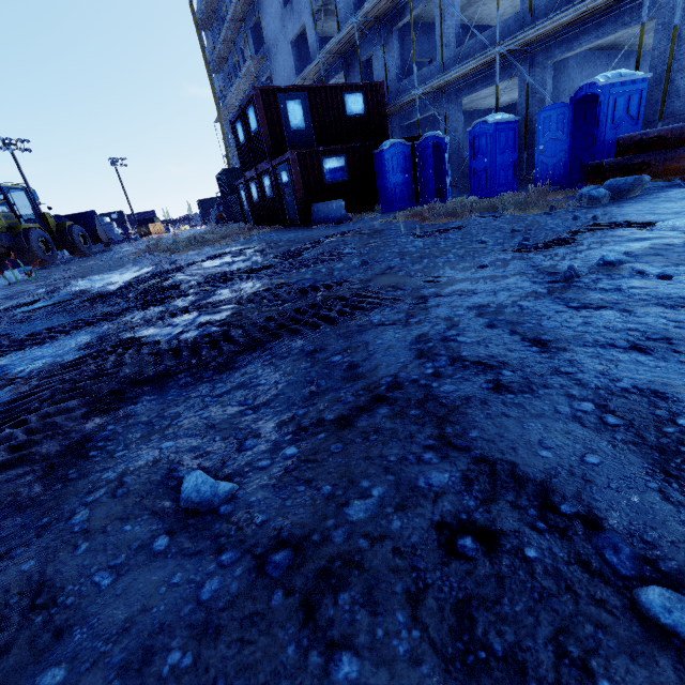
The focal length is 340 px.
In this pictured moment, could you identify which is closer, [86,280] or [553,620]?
[553,620]

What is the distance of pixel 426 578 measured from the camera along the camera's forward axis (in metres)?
0.81

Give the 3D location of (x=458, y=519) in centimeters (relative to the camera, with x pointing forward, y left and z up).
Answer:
(94, -32, -49)

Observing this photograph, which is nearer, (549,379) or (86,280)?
(549,379)

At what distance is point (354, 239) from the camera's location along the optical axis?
7.16 m

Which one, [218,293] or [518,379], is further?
[218,293]

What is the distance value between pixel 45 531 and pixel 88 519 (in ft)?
0.51

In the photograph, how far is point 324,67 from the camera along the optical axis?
850 inches

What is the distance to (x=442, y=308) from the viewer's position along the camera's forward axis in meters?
2.50

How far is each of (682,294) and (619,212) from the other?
3.76 metres

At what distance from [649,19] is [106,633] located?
15097 mm

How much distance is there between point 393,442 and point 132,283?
749 cm

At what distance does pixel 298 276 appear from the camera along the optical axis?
4.75 metres

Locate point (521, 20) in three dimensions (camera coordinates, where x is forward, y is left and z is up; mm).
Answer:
(11602, -6073, 10895)

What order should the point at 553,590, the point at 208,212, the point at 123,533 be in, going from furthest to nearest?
the point at 208,212 → the point at 123,533 → the point at 553,590

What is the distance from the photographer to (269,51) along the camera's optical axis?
93.4 ft

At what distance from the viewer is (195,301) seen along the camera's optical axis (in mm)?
4812

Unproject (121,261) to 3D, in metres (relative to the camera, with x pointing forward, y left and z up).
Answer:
(12.55, 8.10, 2.96)

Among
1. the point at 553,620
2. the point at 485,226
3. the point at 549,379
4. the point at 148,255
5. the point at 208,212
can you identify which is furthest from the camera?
the point at 208,212

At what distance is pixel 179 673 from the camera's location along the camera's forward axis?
0.73 meters

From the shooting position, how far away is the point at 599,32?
32.7 feet

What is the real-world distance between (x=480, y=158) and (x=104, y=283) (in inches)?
467

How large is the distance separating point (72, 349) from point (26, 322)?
3242mm
